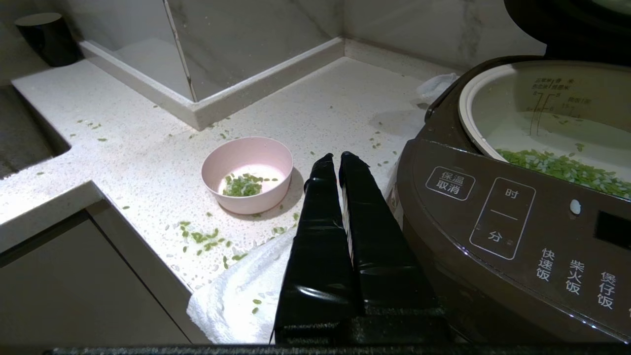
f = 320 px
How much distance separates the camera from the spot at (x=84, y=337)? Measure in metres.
I'd estimate 0.584m.
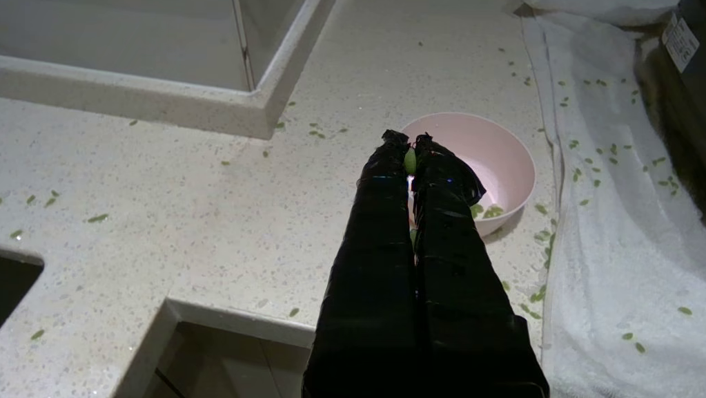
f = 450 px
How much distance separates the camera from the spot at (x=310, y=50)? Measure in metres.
I'd estimate 0.521m.
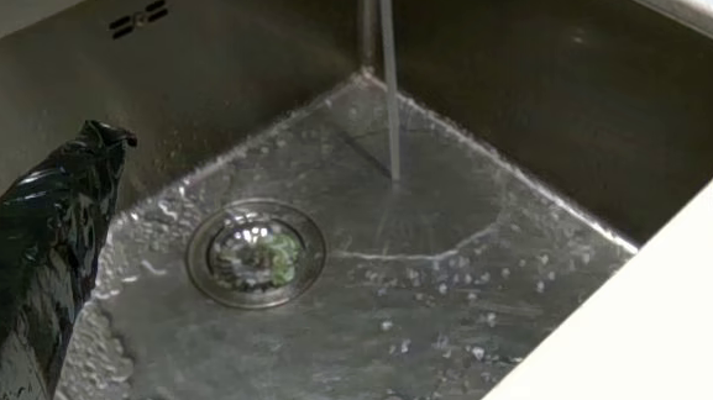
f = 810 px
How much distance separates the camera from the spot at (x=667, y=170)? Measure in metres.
I'd estimate 0.609m.
